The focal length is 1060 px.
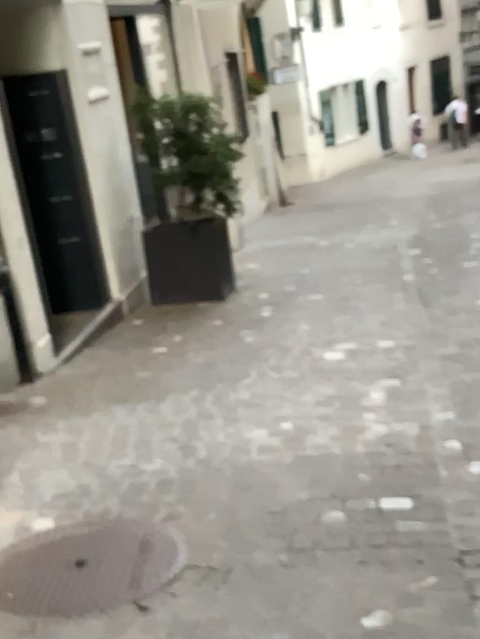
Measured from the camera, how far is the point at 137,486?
4.16 m

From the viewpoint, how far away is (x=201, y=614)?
3023mm

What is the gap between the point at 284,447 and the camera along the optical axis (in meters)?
4.43

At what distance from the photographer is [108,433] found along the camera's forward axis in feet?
15.9

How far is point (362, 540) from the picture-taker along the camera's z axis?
3414mm

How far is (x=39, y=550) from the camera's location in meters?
3.58

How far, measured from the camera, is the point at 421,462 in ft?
13.3
